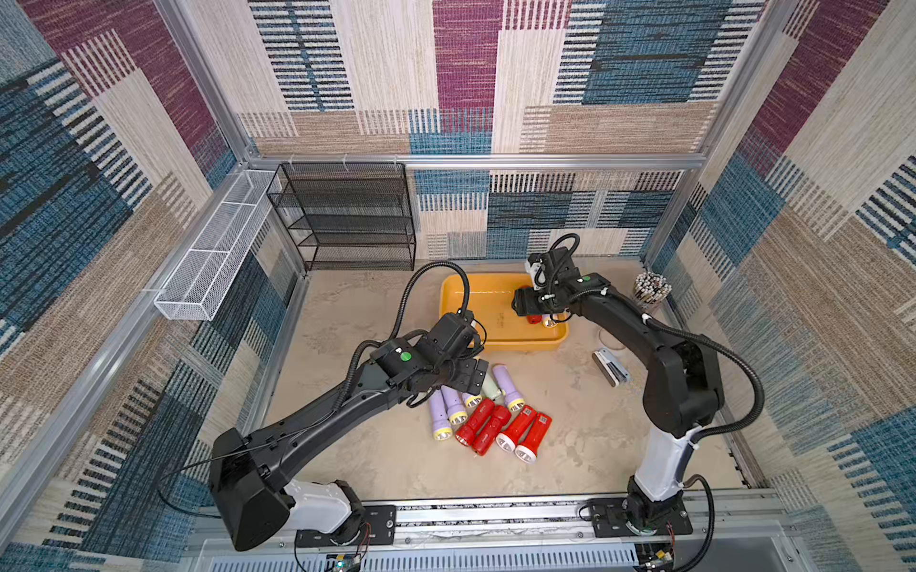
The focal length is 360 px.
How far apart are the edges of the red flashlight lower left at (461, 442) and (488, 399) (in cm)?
11.9
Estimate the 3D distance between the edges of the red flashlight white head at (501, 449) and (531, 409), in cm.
11.7
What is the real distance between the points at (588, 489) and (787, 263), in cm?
62.7
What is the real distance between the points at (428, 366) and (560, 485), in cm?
49.3
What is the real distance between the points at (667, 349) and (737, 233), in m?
0.56
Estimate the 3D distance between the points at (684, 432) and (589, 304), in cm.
24.0
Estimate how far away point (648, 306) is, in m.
0.93
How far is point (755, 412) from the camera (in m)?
0.45
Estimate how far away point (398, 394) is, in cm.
50.6
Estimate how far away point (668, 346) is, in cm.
51.1
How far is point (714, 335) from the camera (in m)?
0.96
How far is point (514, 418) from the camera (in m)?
0.88
